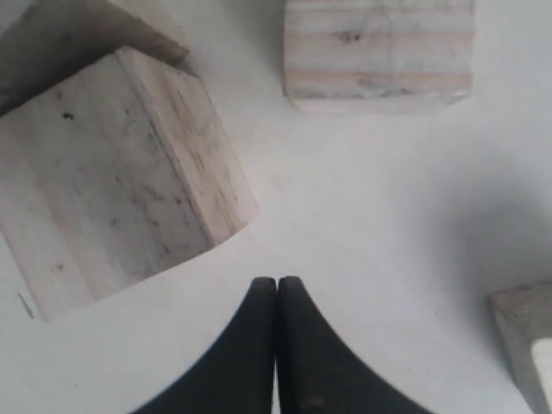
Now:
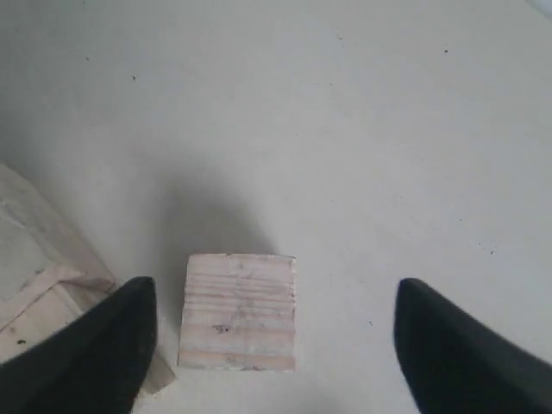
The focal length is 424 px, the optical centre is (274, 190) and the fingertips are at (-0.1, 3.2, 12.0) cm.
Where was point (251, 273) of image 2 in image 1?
out of view
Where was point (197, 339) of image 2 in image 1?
[310, 55]
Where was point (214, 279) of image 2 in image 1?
out of view
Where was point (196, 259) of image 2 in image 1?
out of view
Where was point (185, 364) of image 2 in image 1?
[295, 91]
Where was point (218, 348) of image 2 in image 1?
[344, 67]
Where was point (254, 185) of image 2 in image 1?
out of view
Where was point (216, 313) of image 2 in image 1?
[338, 14]
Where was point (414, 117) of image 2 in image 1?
out of view
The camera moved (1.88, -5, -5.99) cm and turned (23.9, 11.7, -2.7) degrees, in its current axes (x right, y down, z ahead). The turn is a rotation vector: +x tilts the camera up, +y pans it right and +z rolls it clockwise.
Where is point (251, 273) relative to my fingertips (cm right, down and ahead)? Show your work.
Same point in image 1: out of view, so can't triangulate
Estimated depth ≈ 19.3 cm
Right of the camera = (x - centre x) × depth / focal length = (251 - 274) × 19.3 / 424 = -1.0 cm
Down from the camera = (y - centre y) × depth / focal length = (273 - 190) × 19.3 / 424 = 3.8 cm
From the fingertips = (right, down, depth) - fingertips = (-1.0, 3.8, 19.3) - (-0.1, 3.2, 12.0) = (-0.9, 0.6, 7.3) cm
Between the fingers? no
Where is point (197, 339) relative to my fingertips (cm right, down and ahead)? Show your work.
Same point in image 1: (310, 55)
Lens distortion: small
Without the rotation = (310, 55) rotated by (-23.9, -11.7, 2.7) degrees = (224, 236)
Parallax in y = 236 - 339 = -103 px
Pixels from centre = 236 - 190 = 46 px
Depth = (focal length × move down - pixels from centre × move ahead) / parallax = (424 × (-5) - 46 × (-5.99)) / (-103) = (-2120 - (-275.54)) / (-103) = -1844.46 / (-103) = 17.9 cm
Right of the camera = (x - centre x) × depth / focal length = (197 - 274) × 17.9 / 424 = -3.3 cm
Down from the camera = (y - centre y) × depth / focal length = (339 - 190) × 17.9 / 424 = 6.3 cm
From the fingertips = (right, down, depth) - fingertips = (-3.3, 6.3, 17.9) - (-0.1, 3.2, 12.0) = (-3.2, 3.1, 5.9) cm
Between the fingers? no
